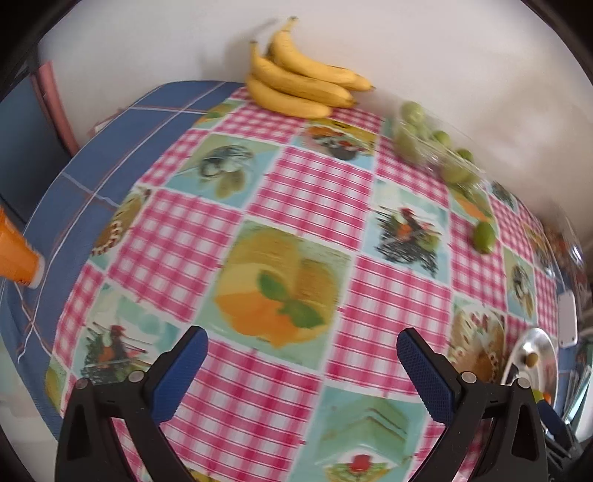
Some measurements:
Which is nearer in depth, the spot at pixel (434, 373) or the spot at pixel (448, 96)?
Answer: The spot at pixel (434, 373), it seems.
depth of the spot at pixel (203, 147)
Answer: About 26.9 cm from the camera.
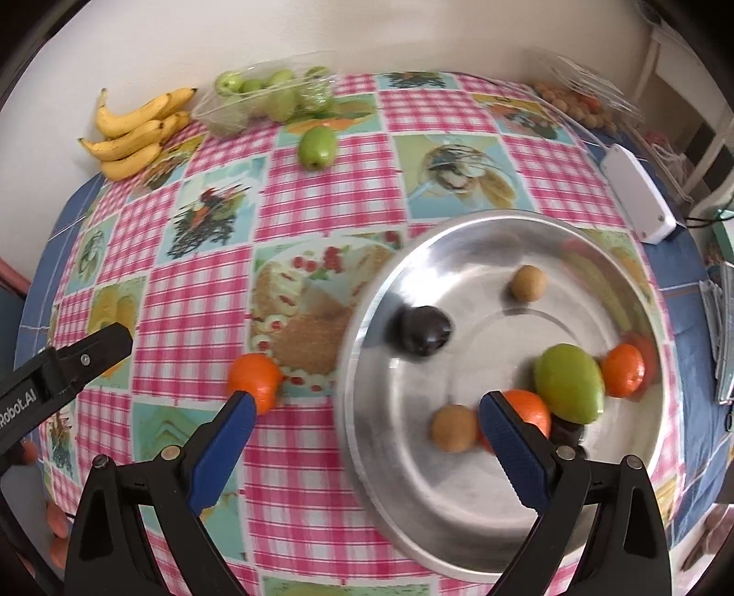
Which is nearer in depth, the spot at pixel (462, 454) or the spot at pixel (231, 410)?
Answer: The spot at pixel (231, 410), it seems.
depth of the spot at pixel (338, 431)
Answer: About 12.9 cm from the camera.
